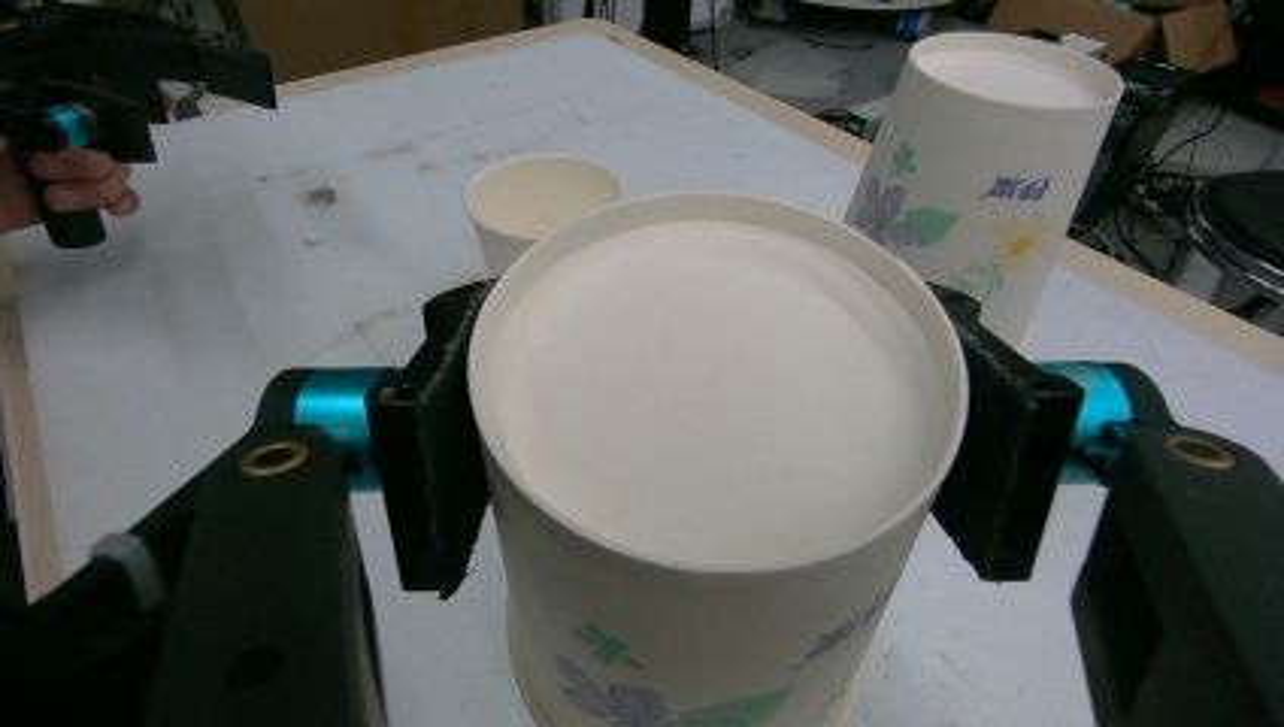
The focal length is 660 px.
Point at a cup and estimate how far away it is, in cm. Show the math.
Location: (719, 386)
Edges: (489, 460), (949, 460)
Apparent size = 949 - 489 = 460 px
Physical size ≈ 5.0 cm
Distance = focal length * physical size / apparent size = 660 * 5.0 / 460 = 7.2 cm
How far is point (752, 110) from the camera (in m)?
0.553
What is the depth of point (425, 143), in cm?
49.6
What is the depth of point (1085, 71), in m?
0.167
